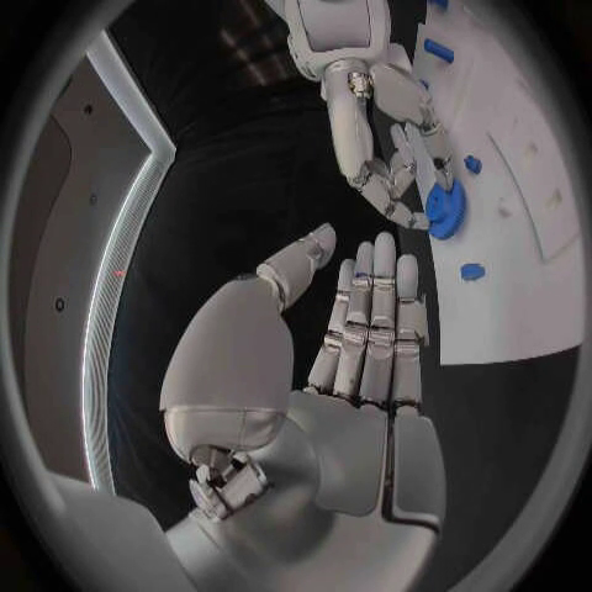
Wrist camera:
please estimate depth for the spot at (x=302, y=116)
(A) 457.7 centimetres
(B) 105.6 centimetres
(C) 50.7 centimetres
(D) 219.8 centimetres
B
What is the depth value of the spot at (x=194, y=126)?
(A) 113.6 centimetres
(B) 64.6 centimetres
A
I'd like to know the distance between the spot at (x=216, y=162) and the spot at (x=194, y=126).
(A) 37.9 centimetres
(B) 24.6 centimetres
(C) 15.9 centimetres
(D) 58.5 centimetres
D
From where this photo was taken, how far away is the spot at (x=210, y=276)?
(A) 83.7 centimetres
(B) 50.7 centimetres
A
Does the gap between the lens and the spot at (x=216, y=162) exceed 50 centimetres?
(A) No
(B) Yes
B
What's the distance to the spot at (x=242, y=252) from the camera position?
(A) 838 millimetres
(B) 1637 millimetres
A
